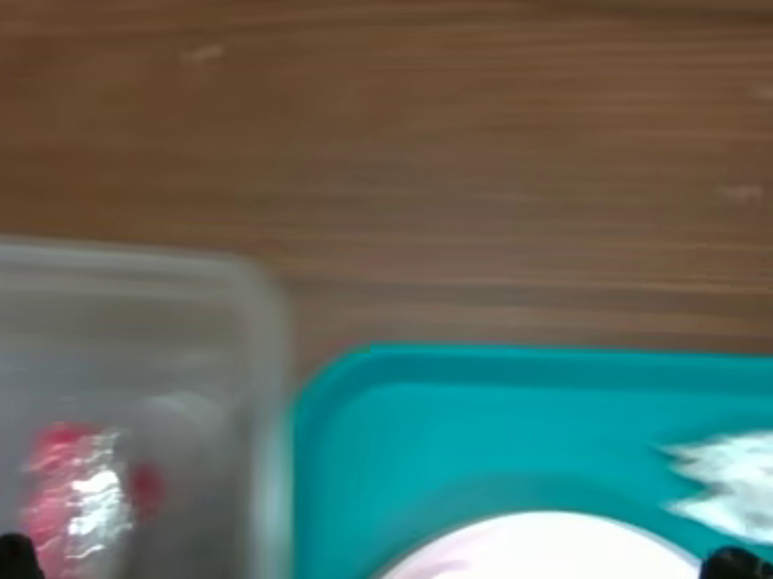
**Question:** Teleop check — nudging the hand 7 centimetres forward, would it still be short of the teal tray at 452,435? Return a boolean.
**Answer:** True

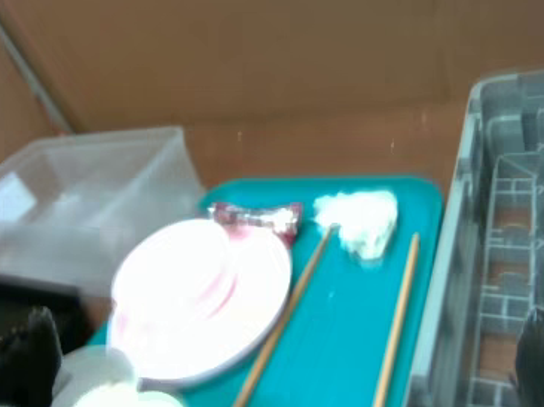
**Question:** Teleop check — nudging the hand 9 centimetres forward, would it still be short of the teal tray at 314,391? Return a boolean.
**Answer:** True

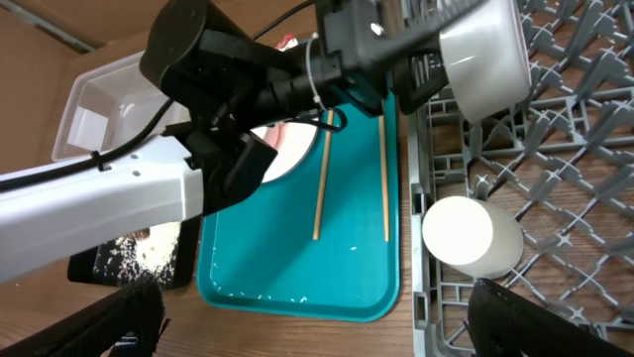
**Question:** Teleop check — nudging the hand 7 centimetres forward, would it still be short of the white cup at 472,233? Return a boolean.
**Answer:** True

